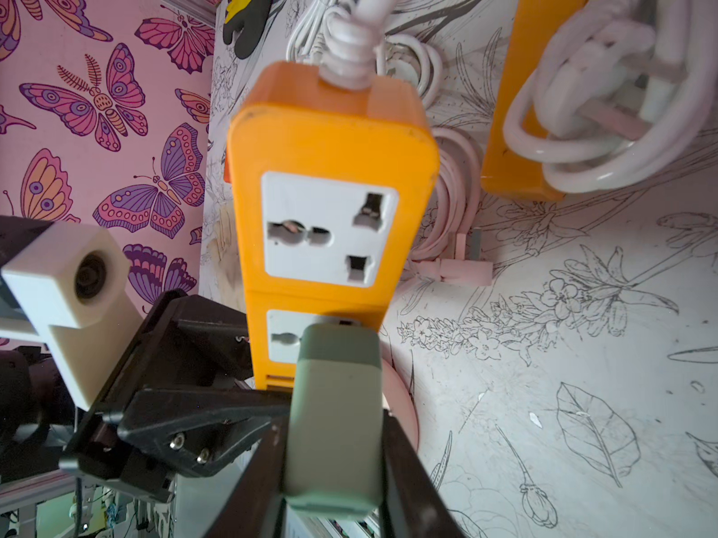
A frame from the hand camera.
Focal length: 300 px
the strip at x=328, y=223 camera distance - 8.1 centimetres
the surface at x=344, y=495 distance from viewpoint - 7.3 centimetres
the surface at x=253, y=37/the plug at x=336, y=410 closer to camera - The plug at x=336, y=410
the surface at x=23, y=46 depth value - 49.8 centimetres
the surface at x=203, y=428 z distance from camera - 15.9 centimetres
